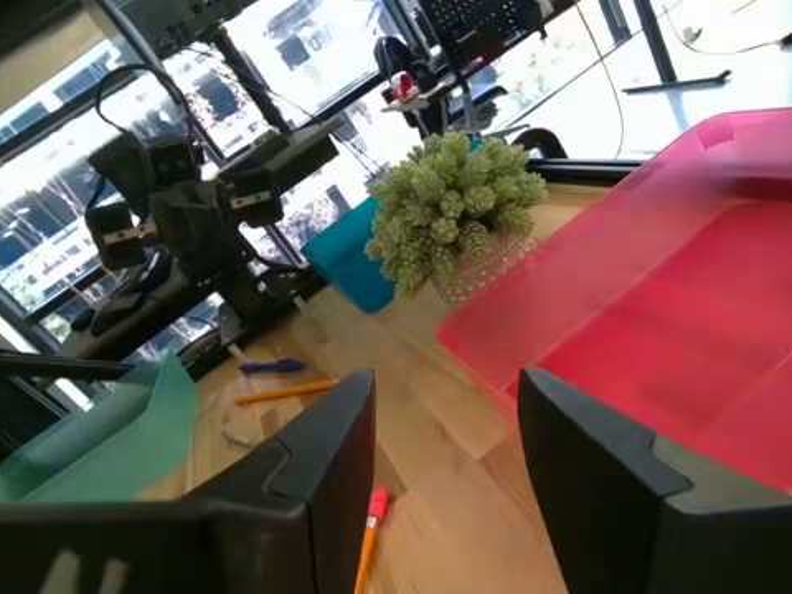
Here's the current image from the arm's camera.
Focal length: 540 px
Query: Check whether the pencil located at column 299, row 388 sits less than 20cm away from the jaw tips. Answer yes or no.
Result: No
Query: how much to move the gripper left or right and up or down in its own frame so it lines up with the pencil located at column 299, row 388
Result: 11.1cm left, then 21.2cm down
